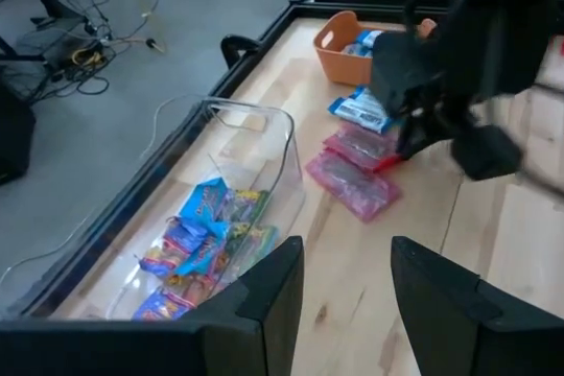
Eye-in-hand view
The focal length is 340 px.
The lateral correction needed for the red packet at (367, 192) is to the right.
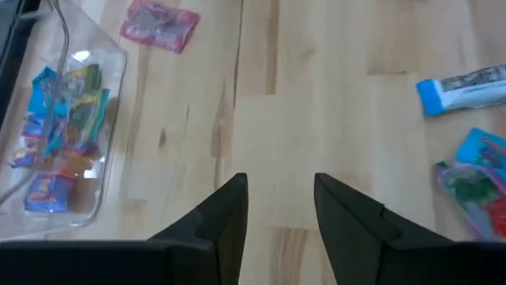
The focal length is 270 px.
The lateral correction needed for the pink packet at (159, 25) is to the left.
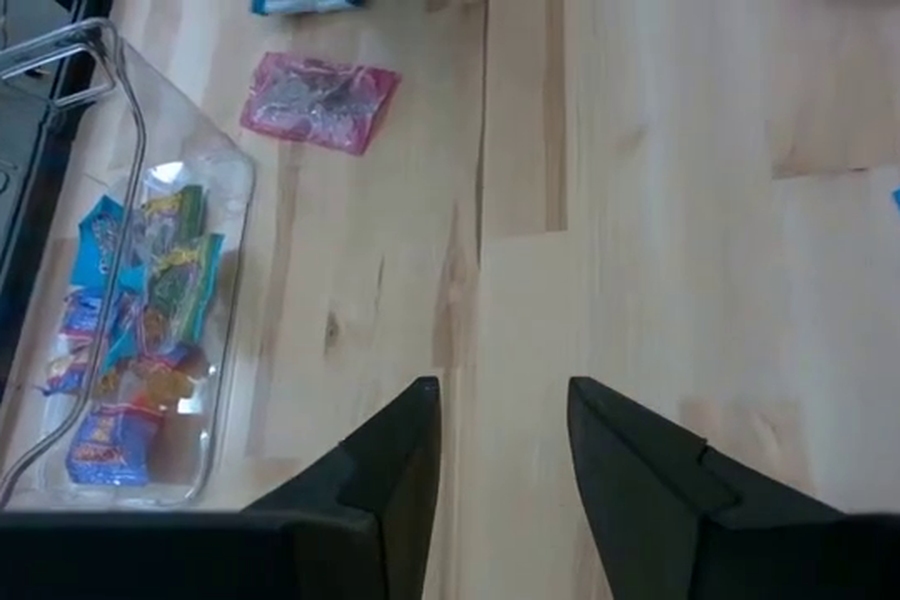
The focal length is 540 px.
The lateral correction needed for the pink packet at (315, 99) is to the left.
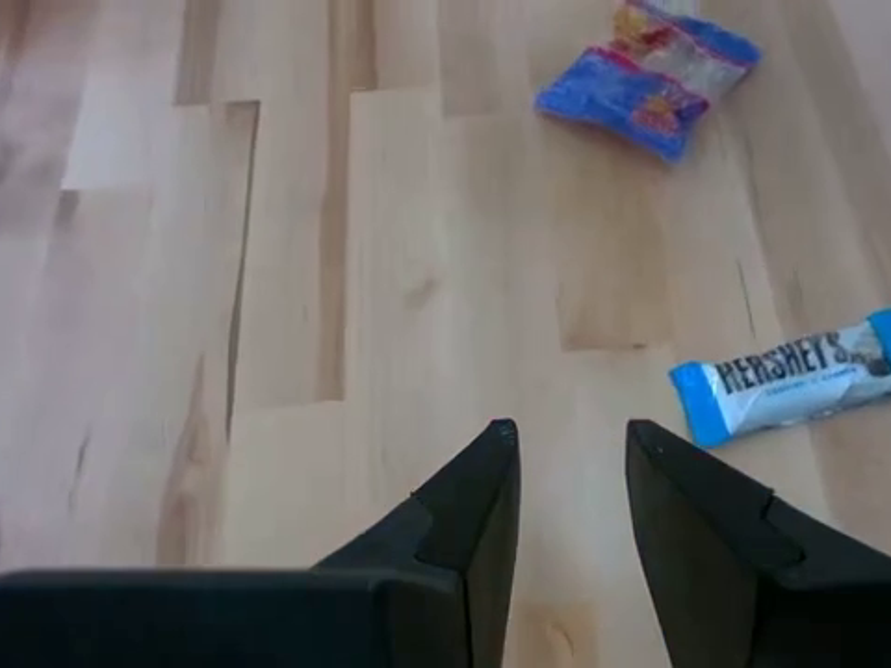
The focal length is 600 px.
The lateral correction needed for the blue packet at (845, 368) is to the right.
